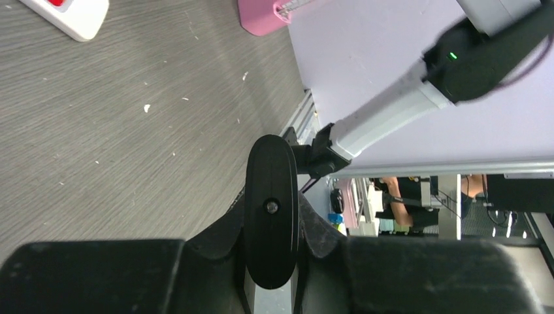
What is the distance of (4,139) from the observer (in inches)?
7.93

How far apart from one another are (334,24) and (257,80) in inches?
11.62

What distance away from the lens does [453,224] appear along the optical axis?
0.96 meters

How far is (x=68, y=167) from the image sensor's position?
238mm

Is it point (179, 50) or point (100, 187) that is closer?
point (100, 187)

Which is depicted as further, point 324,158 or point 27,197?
point 324,158

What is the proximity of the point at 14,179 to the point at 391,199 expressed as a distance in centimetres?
154.3

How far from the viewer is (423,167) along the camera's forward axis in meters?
0.82

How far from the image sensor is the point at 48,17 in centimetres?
22.5

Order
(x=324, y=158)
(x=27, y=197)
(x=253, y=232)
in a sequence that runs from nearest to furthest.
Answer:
(x=253, y=232) → (x=27, y=197) → (x=324, y=158)

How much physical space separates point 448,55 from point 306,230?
1.203 feet

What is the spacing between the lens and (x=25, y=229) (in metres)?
0.21

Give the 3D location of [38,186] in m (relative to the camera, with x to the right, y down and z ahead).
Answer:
(-0.186, 0.023, 0.218)

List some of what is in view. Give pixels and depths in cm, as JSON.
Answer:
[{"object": "black remote control", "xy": [270, 176], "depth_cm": 7.7}]

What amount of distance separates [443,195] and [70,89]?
1.09 meters

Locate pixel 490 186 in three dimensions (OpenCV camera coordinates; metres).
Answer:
(0.692, 0.094, 0.902)

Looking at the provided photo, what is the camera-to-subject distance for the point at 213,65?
0.43 m

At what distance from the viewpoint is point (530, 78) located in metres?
0.63
